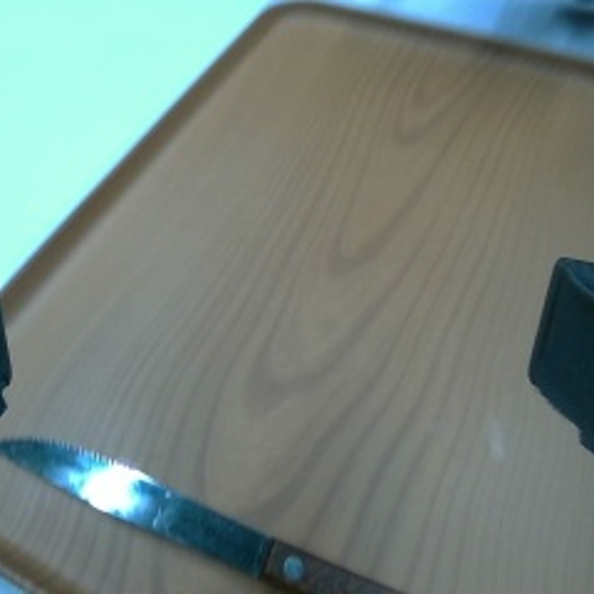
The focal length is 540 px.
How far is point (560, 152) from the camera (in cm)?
29.2
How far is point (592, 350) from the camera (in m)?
0.075
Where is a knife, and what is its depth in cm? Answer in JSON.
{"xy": [164, 508], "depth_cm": 18.6}
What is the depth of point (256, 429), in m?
0.203
